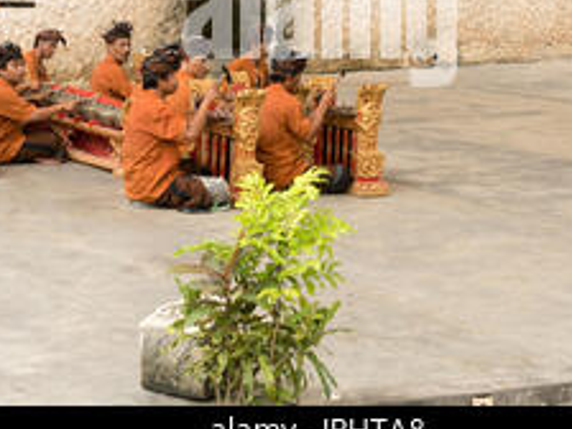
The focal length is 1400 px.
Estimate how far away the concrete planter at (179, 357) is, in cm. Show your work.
Opposite edges: (164, 303), (191, 400)
True size ≈ 36.0 cm
Apparent size = √((191 - 164)² + (400 - 303)²) = 101 px
Distance from the camera = focal length × true size / apparent size = 1400 × 36.0 / 101 = 499.0 cm
